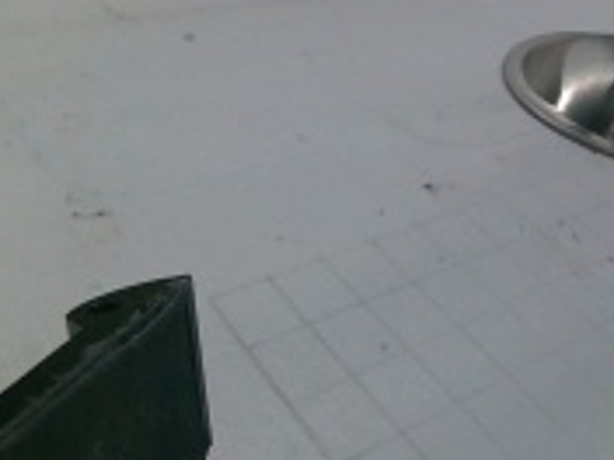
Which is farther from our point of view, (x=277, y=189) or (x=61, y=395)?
(x=277, y=189)

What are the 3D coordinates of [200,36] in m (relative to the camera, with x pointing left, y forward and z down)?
(0.048, 0.388, -0.092)

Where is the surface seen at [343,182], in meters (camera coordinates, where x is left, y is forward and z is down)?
(-0.015, 0.293, -0.018)

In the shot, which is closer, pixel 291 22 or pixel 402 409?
pixel 402 409

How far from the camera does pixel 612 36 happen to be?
1.346 feet

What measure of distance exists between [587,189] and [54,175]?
0.200 metres

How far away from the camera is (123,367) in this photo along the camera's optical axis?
79mm

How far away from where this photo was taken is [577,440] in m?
0.196

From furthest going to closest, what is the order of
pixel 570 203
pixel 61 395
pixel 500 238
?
pixel 570 203 > pixel 500 238 > pixel 61 395

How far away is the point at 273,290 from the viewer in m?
0.242

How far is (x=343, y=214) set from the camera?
0.276 metres

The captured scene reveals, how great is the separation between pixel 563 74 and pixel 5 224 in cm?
25.8

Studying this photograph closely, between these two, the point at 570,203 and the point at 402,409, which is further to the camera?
the point at 570,203

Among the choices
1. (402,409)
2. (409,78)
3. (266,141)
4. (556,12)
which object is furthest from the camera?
(556,12)

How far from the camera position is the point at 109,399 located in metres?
0.076

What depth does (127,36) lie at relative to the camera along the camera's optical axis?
1.251 feet

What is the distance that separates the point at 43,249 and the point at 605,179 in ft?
0.694

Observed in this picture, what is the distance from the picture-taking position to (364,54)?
15.22 inches

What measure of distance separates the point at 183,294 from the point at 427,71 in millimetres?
305

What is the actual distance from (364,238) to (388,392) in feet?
0.229

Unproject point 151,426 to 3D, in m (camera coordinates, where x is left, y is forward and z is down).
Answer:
(0.015, 0.082, 0.020)

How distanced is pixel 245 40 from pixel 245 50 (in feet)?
0.039

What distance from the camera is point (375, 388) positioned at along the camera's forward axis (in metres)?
0.211
